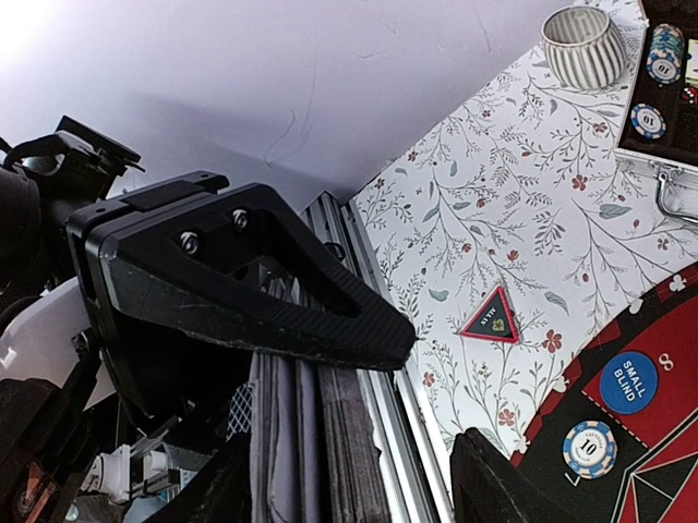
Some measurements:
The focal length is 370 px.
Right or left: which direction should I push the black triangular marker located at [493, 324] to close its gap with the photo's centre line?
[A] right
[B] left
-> [B]
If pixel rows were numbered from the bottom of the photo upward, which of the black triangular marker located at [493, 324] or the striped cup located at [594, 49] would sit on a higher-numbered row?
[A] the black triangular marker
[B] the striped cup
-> [B]
